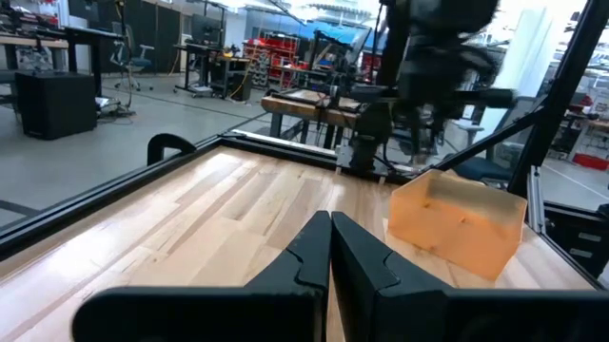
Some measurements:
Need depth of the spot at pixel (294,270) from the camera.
6.4 centimeters
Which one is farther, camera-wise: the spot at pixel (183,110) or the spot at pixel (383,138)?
The spot at pixel (183,110)
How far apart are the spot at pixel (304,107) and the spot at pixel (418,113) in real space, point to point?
116.5 centimeters
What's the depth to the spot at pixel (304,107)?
152.4 centimeters
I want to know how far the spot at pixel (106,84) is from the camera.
452.9 centimeters
